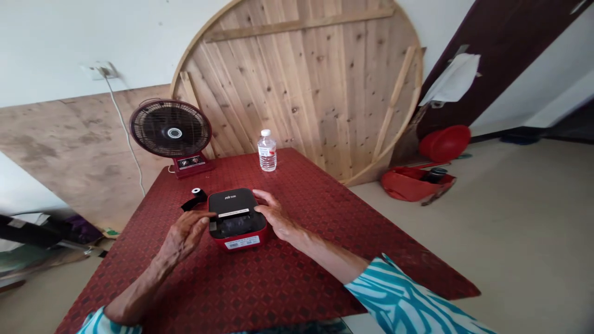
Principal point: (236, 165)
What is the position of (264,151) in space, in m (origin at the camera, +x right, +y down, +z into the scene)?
(0.105, -0.067, 0.550)

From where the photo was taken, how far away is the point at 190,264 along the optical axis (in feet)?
1.104

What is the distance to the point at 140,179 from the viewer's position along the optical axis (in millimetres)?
940

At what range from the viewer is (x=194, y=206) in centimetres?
49.8

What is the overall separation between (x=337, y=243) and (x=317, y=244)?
0.456 ft

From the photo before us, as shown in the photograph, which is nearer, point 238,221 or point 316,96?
point 238,221

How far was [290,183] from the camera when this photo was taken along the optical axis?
54.1 cm

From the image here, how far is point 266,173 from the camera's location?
2.042ft

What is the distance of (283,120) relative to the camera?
89.0 cm

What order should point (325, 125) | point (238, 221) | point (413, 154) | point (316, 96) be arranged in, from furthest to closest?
1. point (413, 154)
2. point (325, 125)
3. point (316, 96)
4. point (238, 221)

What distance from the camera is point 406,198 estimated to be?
3.969 ft

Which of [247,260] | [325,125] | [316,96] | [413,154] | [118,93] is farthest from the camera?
[413,154]

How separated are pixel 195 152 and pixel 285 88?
65.4 centimetres

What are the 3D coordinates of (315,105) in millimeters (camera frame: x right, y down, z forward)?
(463, -468, 871)

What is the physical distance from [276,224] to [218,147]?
718 millimetres

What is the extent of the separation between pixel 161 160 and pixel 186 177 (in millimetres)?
475

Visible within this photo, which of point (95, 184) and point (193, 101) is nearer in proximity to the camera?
point (193, 101)

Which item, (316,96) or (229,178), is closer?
(229,178)

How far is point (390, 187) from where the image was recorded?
1260 mm

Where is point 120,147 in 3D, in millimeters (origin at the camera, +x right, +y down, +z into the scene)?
(-657, -136, 848)

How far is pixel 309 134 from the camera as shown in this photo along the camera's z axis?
0.972 metres

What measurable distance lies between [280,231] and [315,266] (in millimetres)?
130

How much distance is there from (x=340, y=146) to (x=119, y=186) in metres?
1.574
